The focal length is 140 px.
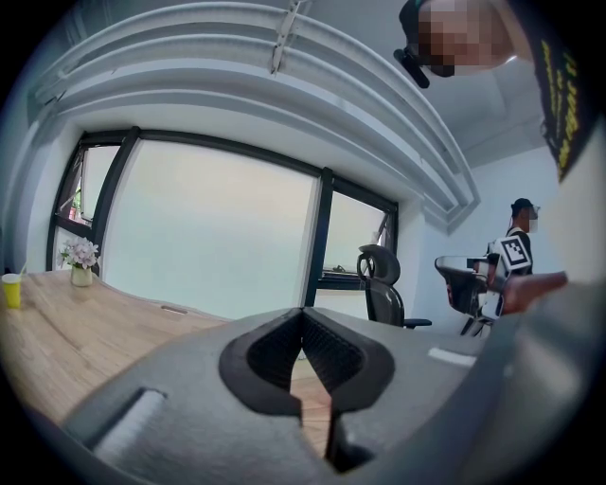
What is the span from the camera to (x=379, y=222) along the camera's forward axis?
1.50 metres

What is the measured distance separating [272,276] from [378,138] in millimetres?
1323

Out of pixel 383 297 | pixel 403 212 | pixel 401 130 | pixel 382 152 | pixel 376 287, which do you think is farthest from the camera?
pixel 403 212

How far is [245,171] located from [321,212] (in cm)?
64.1

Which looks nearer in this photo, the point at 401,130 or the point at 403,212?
the point at 401,130

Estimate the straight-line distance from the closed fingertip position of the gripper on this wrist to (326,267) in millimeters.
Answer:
1184

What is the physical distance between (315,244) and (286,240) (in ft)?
0.72

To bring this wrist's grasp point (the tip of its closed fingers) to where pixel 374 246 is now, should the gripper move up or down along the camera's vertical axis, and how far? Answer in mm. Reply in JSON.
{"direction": "up", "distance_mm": 34}

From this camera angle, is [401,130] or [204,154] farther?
[204,154]

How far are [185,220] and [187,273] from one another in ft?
1.16

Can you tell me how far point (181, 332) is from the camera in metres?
0.34

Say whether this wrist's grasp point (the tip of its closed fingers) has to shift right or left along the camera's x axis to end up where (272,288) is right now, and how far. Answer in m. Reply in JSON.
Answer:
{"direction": "left", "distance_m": 0.233}

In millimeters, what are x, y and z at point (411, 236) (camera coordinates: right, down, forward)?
(1059, -56, 1213)

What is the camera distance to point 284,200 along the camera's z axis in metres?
1.06

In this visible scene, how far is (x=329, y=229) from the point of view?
1237 millimetres

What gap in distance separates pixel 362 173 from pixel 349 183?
139 millimetres

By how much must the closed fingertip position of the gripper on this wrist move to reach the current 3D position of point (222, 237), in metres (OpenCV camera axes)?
(-0.547, -0.085, 0.776)

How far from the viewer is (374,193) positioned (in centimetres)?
128.3

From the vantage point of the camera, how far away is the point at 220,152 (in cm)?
88.4

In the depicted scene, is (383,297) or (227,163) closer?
(383,297)

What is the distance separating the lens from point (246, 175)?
0.96m

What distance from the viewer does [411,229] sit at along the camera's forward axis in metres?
1.23

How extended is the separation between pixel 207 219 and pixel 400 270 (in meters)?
1.10

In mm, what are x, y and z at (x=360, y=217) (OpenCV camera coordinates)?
(574, -249, 1381)

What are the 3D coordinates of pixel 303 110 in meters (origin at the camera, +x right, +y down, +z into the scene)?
(0.000, -0.886, 0.762)

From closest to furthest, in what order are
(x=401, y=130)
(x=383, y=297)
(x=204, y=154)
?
(x=383, y=297)
(x=401, y=130)
(x=204, y=154)

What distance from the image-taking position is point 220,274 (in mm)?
867
